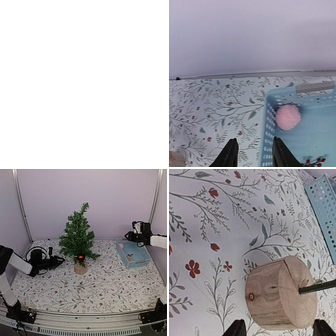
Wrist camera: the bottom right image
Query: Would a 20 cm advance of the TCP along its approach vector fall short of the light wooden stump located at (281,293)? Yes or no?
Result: No
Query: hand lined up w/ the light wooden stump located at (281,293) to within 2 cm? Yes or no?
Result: No
